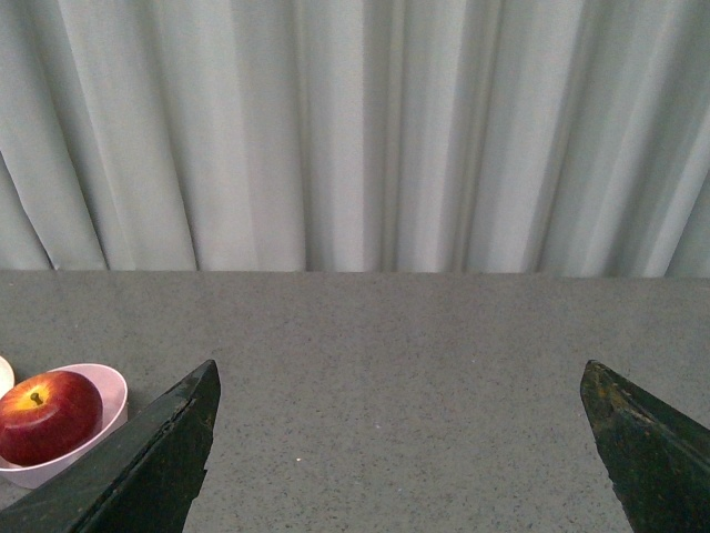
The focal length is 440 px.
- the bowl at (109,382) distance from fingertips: 43.9 centimetres.
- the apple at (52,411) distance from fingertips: 37.5 centimetres.
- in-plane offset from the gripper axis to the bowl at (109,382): 25.9 centimetres left, 25.0 centimetres down.
